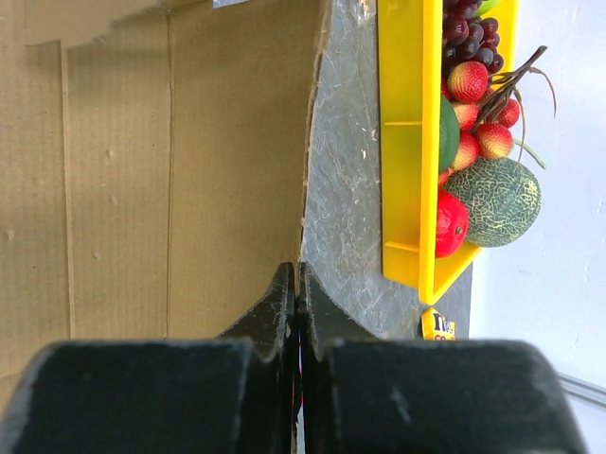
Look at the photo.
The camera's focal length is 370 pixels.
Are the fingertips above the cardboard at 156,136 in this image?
no
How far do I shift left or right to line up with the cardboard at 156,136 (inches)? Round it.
left 3 inches
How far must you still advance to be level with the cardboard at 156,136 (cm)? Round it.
9 centimetres
